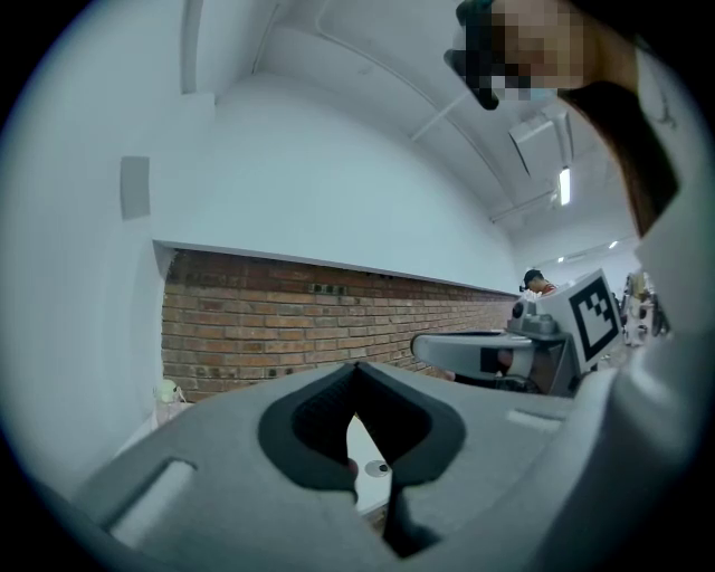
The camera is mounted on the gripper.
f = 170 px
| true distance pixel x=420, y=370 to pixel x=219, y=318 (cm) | 130.5 |
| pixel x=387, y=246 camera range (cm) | 100.1 |
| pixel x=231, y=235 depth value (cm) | 57.4 |
